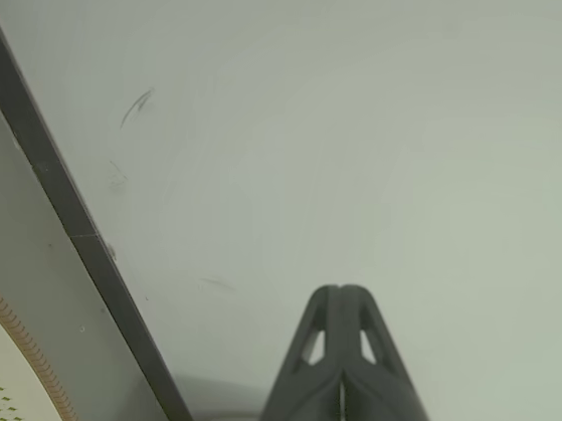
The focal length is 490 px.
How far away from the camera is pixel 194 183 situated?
64.2 centimetres

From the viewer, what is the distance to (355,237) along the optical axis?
24.80 inches

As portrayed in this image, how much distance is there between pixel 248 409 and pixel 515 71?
66.2 centimetres

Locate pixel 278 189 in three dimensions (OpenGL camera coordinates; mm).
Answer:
(-1, 24, -620)

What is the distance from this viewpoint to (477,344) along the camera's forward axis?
67.0 cm

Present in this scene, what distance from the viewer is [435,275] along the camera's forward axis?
631 millimetres

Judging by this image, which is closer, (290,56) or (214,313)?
(290,56)

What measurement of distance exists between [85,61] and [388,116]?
34.5cm

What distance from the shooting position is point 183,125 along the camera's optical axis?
606 millimetres

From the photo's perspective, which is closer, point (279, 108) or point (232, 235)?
point (279, 108)

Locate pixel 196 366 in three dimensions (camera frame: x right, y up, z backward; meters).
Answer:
(-0.134, -0.253, -0.814)

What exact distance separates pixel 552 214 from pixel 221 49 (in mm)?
422

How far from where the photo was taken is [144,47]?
0.569 metres

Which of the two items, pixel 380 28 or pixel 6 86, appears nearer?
pixel 380 28

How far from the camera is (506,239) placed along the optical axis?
584mm

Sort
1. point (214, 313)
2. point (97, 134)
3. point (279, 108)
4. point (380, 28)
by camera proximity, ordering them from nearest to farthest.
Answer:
1. point (380, 28)
2. point (279, 108)
3. point (97, 134)
4. point (214, 313)

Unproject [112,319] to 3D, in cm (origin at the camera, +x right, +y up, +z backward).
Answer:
(-25.4, -16.7, -78.7)

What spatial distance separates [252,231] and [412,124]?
249 millimetres

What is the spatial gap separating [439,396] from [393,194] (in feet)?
1.173

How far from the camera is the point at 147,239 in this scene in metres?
0.704

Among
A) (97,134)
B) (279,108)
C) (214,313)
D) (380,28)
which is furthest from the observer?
(214,313)

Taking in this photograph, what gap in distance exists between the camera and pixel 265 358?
2.527 feet

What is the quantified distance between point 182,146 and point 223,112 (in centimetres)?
7.2
